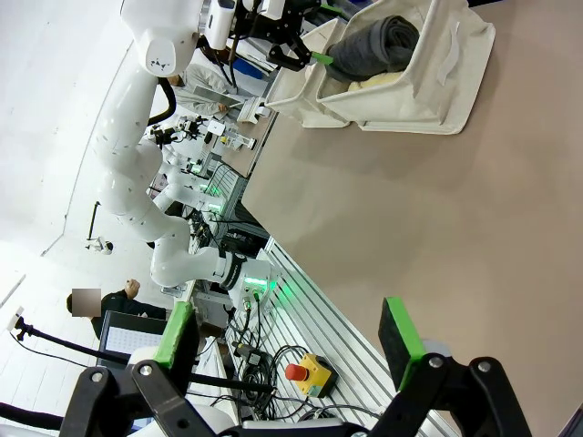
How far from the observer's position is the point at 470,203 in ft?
1.22

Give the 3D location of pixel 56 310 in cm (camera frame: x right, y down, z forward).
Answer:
(-256.2, 93.6, 286.2)

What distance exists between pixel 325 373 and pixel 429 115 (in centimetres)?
55.5

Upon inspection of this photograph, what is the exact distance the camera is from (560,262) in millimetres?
246

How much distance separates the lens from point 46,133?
3957 millimetres

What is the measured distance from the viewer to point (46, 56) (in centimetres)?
367.2

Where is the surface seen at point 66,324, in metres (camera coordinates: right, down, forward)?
(-2.341, 1.035, 2.756)

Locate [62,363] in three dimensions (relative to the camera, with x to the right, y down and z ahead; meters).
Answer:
(-2.036, 1.230, 2.231)

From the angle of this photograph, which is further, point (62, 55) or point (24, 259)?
point (62, 55)

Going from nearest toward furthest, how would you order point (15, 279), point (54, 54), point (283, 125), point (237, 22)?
1. point (237, 22)
2. point (283, 125)
3. point (15, 279)
4. point (54, 54)

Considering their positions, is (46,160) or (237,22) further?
(46,160)

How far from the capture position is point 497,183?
0.34 m

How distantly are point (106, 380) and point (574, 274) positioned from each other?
0.36 metres

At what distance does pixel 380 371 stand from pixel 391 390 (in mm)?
49

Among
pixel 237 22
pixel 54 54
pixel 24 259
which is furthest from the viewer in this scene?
pixel 54 54

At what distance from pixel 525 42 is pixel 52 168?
557.5 centimetres

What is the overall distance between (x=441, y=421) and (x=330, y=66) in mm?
650

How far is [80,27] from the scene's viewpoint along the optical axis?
3785 millimetres

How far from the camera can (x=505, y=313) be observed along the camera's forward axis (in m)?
0.29

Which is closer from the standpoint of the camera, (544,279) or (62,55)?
(544,279)

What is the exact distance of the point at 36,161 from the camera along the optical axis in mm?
3974

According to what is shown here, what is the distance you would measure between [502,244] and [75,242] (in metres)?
5.54

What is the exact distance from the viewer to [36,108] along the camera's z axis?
3.80 m
